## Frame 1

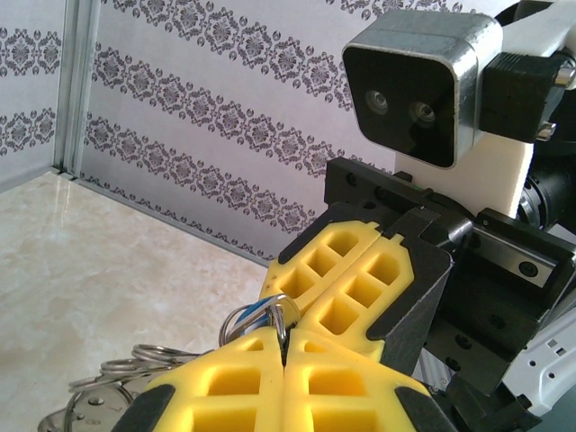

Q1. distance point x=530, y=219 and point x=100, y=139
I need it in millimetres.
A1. 748

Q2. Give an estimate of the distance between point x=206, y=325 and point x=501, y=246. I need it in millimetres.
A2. 439

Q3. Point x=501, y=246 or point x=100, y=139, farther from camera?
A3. point x=100, y=139

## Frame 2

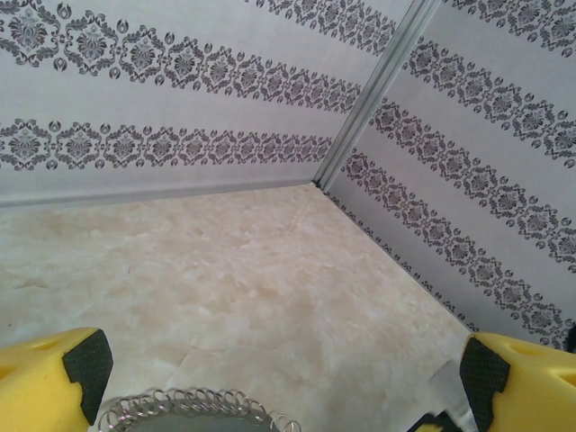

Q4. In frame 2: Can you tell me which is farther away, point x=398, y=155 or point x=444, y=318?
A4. point x=398, y=155

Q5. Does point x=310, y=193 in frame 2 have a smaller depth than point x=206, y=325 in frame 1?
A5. no

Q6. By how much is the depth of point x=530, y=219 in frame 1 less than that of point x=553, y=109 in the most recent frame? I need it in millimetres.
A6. 426

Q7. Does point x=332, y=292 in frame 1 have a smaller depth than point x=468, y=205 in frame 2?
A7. yes

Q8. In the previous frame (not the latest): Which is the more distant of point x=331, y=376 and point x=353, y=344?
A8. point x=353, y=344

